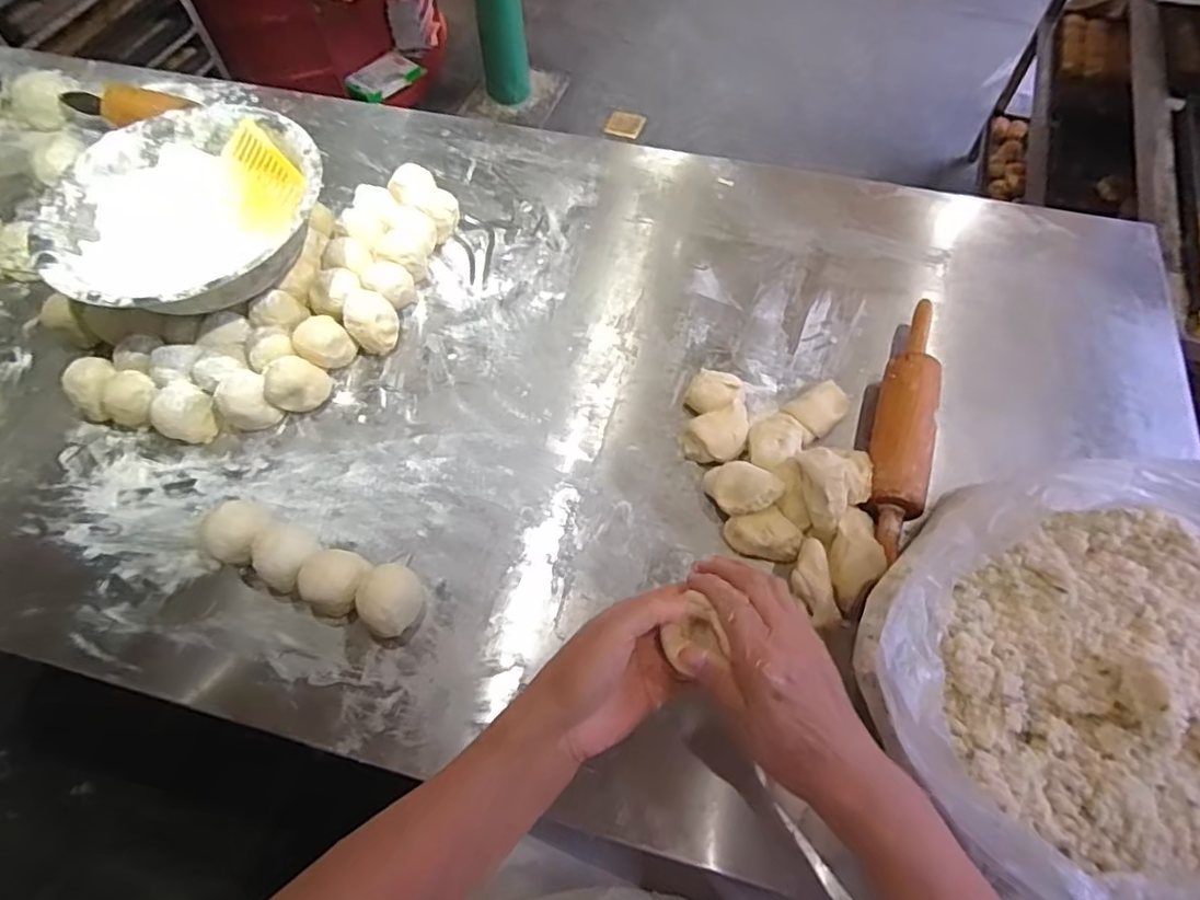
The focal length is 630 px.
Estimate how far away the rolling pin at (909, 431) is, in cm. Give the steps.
Edge pixels: (926, 298), (888, 564)
True size ≈ 26.2 cm
Size in the image = √((926 - 888)² + (564 - 298)²) = 269 px
Depth = focal length · true size / size in the image = 630 · 26.2 / 269 = 61.4 cm
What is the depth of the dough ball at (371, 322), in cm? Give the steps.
Edge pixels: (370, 290), (370, 354)
True size ≈ 7.0 cm
Size in the image = 354 - 290 = 64 px
Depth = focal length · true size / size in the image = 630 · 7.0 / 64 = 68.9 cm
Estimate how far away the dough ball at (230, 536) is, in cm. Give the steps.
Edge pixels: (201, 521), (270, 521)
True size ≈ 6.2 cm
Size in the image = 270 - 201 = 69 px
Depth = focal length · true size / size in the image = 630 · 6.2 / 69 = 56.6 cm
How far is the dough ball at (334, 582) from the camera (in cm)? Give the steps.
Edge pixels: (345, 550), (316, 612)
True size ≈ 6.0 cm
Size in the image = √((345 - 316)² + (612 - 550)²) = 68 px
Depth = focal length · true size / size in the image = 630 · 6.0 / 68 = 55.6 cm
